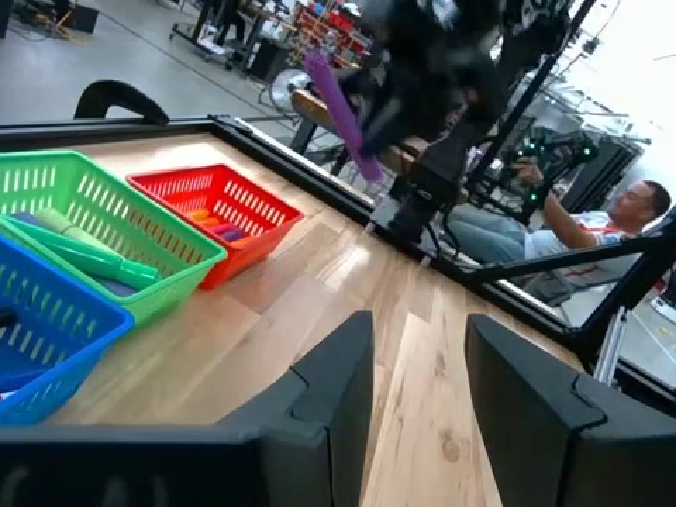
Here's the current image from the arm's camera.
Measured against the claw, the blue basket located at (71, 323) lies left.
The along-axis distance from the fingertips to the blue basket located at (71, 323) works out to 122 mm.
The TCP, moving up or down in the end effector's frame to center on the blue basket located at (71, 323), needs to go 62 mm down.
